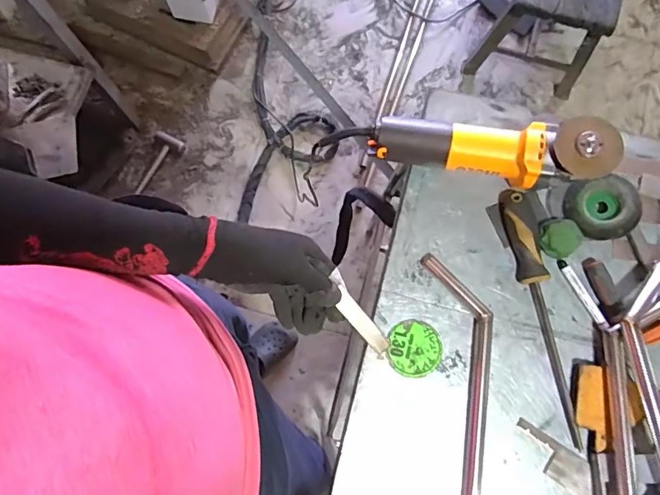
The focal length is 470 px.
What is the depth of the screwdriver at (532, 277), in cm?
55.6
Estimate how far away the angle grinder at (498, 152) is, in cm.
54.9
